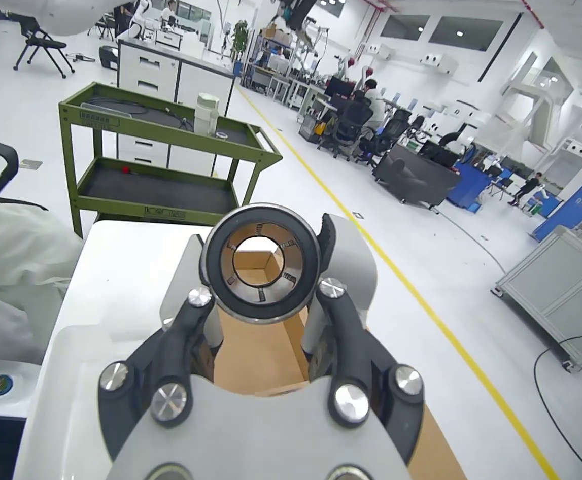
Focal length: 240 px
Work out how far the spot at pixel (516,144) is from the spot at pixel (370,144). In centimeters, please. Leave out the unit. 411
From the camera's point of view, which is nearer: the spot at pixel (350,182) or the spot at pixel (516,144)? spot at pixel (350,182)
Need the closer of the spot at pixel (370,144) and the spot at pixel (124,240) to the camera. spot at pixel (124,240)
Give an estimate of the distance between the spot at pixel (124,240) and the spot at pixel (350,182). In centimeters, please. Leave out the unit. 332
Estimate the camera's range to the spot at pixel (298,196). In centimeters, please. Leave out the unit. 248
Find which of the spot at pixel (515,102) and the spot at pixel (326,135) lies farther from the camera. spot at pixel (515,102)
